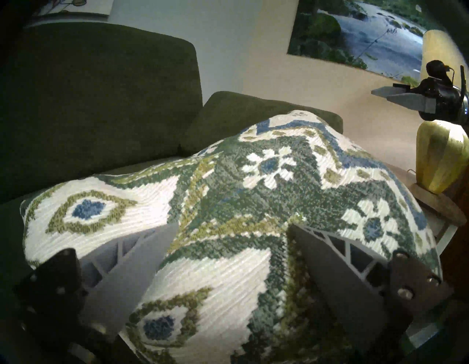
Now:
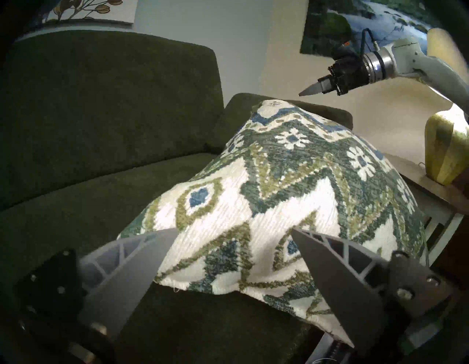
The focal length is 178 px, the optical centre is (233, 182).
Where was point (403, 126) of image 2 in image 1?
[392, 131]
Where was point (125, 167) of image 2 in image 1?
[80, 172]
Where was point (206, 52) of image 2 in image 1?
[185, 45]
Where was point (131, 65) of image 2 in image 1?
[93, 56]
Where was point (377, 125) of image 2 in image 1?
[365, 130]
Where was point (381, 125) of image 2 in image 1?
[368, 130]
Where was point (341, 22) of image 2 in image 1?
[330, 23]
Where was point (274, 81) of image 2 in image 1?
[260, 82]
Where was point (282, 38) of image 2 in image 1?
[269, 38]
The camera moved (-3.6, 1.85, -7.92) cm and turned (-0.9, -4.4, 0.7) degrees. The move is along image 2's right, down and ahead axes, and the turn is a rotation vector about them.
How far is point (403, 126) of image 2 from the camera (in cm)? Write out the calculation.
In image 1: (392, 131)
Lens distortion: too large to triangulate
Depth by eye ~ 102.9 cm
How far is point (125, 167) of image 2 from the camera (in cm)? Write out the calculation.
In image 1: (80, 172)
Lens distortion: too large to triangulate
Depth by eye ~ 51.1 cm
